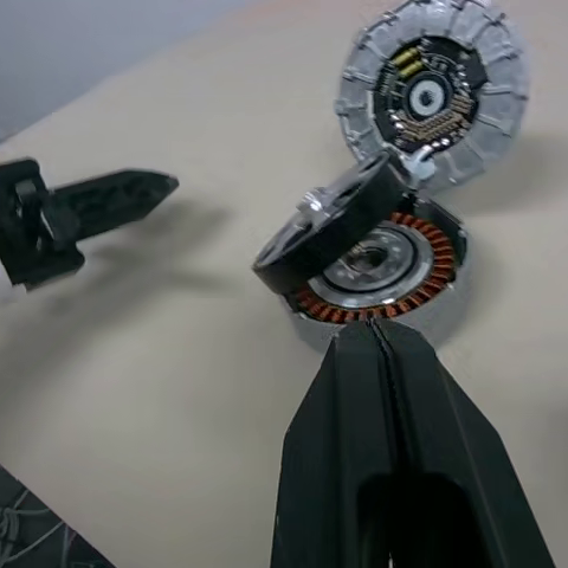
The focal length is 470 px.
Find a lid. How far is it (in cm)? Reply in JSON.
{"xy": [434, 77], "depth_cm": 22.1}
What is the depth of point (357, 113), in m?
0.24
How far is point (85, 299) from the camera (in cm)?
29.7
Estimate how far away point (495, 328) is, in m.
0.20
